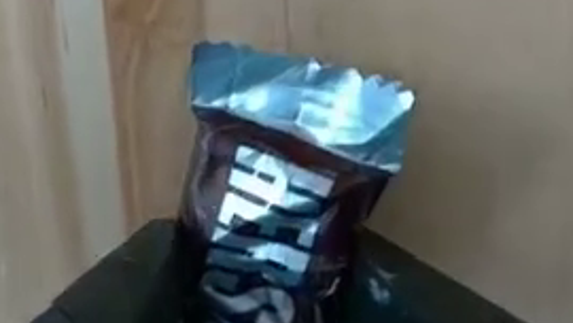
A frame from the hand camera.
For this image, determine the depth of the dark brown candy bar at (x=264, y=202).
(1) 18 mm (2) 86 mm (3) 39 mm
2
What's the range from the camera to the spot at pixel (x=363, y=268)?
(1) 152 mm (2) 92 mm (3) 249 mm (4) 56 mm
2
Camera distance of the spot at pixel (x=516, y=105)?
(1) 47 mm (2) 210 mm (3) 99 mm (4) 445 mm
3
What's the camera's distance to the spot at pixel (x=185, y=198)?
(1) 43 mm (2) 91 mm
2
